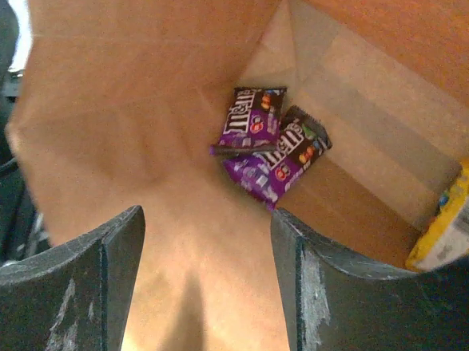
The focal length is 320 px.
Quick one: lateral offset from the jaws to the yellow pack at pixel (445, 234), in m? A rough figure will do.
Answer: It's 0.20 metres right.
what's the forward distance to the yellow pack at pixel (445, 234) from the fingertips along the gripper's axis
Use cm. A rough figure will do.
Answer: The yellow pack at pixel (445, 234) is 5 centimetres ahead.
